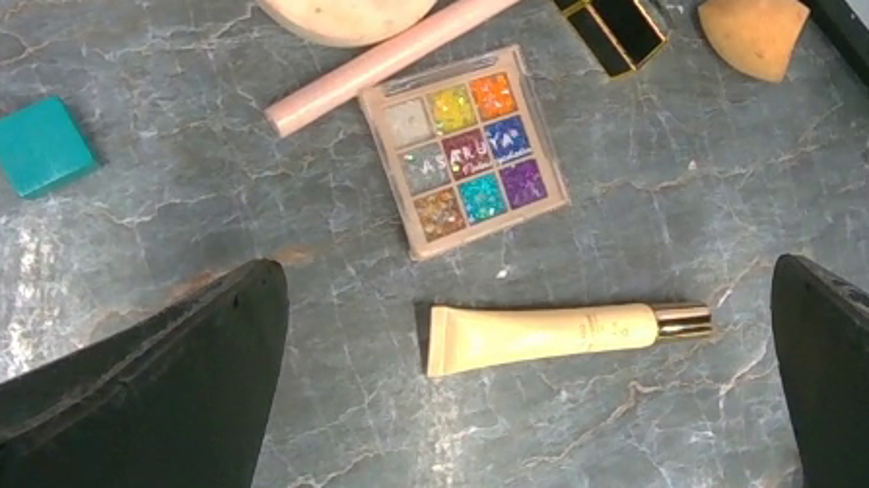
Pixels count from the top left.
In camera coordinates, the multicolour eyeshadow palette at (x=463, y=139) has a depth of 34.4cm.
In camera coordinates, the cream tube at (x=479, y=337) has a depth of 33.2cm.
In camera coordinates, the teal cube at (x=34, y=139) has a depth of 26.6cm.
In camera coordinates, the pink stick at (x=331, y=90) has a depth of 31.8cm.
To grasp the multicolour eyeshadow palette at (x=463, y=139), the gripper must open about 6.7cm.
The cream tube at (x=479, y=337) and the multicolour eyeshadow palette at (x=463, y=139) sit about 8.0cm from each other.
